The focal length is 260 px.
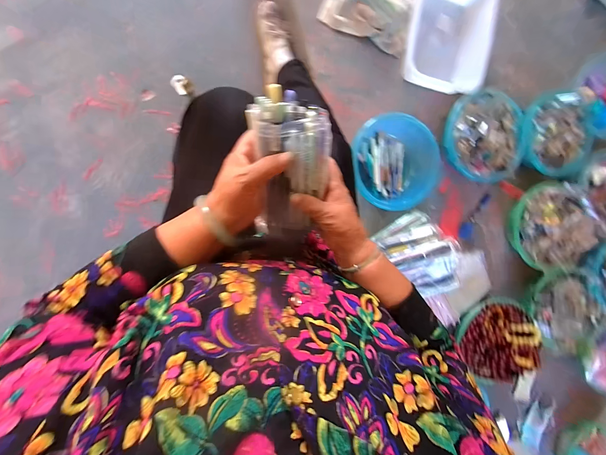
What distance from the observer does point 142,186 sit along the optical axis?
2.492ft

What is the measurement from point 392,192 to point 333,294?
0.481 metres

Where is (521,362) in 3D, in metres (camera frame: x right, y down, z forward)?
(0.552, 0.342, 0.656)

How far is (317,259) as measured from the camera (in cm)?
42.1

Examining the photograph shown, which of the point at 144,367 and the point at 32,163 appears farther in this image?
the point at 32,163

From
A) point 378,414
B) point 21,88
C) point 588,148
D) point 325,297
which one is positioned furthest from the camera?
point 588,148

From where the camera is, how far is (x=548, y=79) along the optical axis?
815 mm

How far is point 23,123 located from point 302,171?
0.842 meters

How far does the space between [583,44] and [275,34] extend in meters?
0.874

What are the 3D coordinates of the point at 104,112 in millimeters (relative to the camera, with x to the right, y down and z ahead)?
(-551, -319, 719)

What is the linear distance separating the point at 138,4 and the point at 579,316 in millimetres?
1528

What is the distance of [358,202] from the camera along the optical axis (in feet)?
2.284

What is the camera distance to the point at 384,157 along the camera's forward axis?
0.684m

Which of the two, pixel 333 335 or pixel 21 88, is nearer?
pixel 333 335

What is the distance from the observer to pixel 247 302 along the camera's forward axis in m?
0.249

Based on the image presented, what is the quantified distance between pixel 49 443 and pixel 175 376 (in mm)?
66

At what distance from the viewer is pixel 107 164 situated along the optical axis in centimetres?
73.6

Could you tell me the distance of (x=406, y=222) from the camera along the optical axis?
0.683 metres

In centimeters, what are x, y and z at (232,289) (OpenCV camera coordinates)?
(-6.9, 6.1, 25.3)

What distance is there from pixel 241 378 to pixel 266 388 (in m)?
0.024

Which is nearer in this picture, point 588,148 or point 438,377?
point 438,377

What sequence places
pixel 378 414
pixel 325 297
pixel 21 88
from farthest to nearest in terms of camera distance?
1. pixel 21 88
2. pixel 325 297
3. pixel 378 414

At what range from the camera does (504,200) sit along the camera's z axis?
2.494 feet
